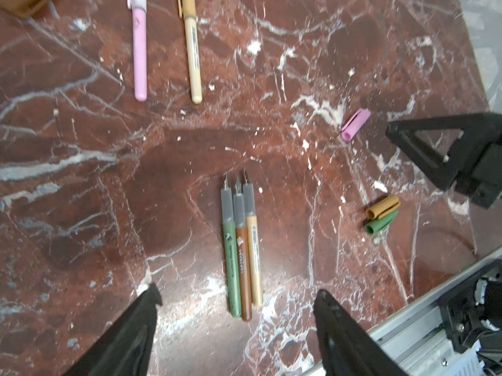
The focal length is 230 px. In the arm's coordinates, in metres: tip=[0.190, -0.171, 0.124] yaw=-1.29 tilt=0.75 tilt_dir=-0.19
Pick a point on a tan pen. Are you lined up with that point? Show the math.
Tan pen: at (248, 188)
Spot straight below the gripper: (181, 260)
Error right in the image ~ 0.064 m
Error up in the image ~ 0.062 m
Image right, in the arm's axes = (cos(yaw), sin(yaw)) = (cos(-1.29), sin(-1.29)) = (0.277, -0.961)
Image up, in the arm's axes = (-sin(yaw), cos(yaw)) = (0.961, 0.277)
Move = error right * image right + error up * image up = 0.064 * (0.277, -0.961) + 0.062 * (0.961, 0.277) = (0.077, -0.044) m
Goal = tip + move = (0.190, -0.171) + (0.077, -0.044) = (0.267, -0.215) m
Length of the move = sqrt(0.077**2 + (-0.044)**2) = 0.089 m
Lined up (within 0.02 m)? 0.089 >= 0.02, so no
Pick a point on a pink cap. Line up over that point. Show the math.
Pink cap: at (362, 114)
Spot straight below the gripper: (181, 260)
Error right in the image ~ 0.237 m
Error up in the image ~ 0.164 m
Image right, in the arm's axes = (cos(yaw), sin(yaw)) = (cos(-1.29), sin(-1.29)) = (0.277, -0.961)
Image up, in the arm's axes = (-sin(yaw), cos(yaw)) = (0.961, 0.277)
Move = error right * image right + error up * image up = 0.237 * (0.277, -0.961) + 0.164 * (0.961, 0.277) = (0.223, -0.182) m
Goal = tip + move = (0.190, -0.171) + (0.223, -0.182) = (0.413, -0.353) m
Length of the move = sqrt(0.223**2 + (-0.182)**2) = 0.288 m
Lined up to begin with (within 0.02 m)? 0.288 >= 0.02, so no
